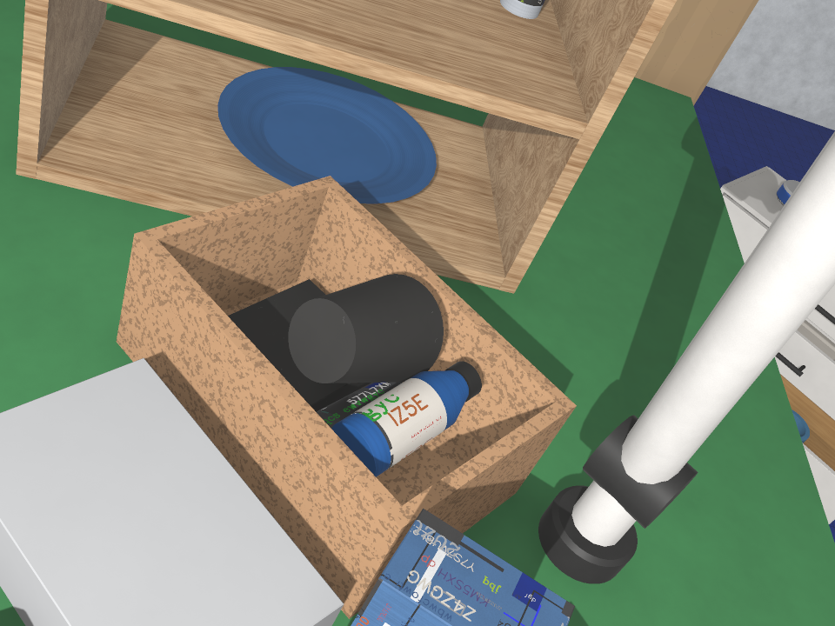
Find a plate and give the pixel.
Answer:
[327,133]

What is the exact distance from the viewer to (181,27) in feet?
3.770

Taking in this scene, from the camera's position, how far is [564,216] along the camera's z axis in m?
1.132

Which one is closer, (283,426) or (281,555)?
(281,555)

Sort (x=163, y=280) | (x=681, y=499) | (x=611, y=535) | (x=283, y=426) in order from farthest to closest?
(x=681, y=499), (x=611, y=535), (x=163, y=280), (x=283, y=426)

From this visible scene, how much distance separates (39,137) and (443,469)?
47.4 centimetres

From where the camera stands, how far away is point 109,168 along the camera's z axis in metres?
0.887

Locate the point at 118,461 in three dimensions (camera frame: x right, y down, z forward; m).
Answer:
(-0.195, 0.097, 0.601)

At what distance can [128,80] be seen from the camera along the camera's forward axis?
1000 millimetres

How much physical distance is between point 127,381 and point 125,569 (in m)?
0.147

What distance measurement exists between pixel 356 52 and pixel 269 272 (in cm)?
21.0

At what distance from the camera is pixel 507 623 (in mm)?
496

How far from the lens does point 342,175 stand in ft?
3.281

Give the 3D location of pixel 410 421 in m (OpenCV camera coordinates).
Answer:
(-0.005, 0.078, 0.660)

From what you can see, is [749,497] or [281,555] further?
[749,497]

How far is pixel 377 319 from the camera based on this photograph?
661 mm

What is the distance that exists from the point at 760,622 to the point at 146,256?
0.586 meters

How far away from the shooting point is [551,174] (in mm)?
907
